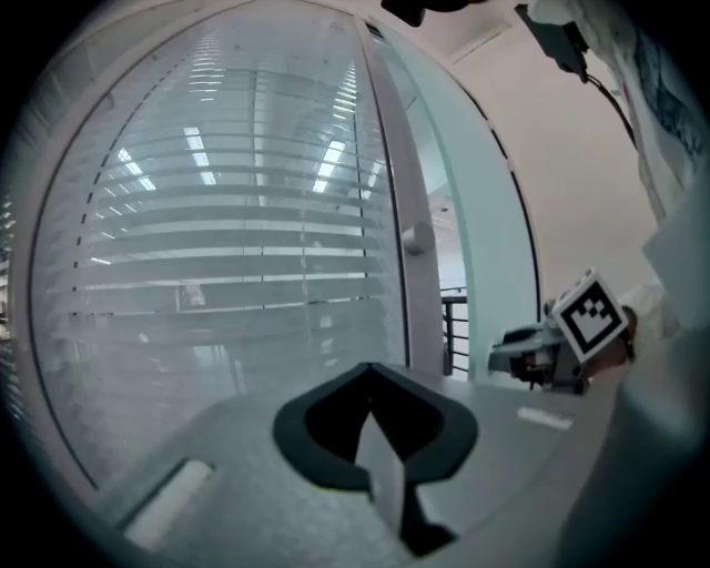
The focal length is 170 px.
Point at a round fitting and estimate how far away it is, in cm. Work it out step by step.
Position in the image: (415, 240)
Opposite edges: (413, 225), (422, 254)
Size in pixels = sqrt((422 - 413)^2 + (254 - 225)^2) = 30 px
True size ≈ 2.9 cm
Depth = focal length * true size / size in pixels = 170 * 2.9 / 30 = 16.4 cm
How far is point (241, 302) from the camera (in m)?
0.104
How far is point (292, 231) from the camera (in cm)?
12.6
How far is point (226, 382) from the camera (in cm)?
9.4
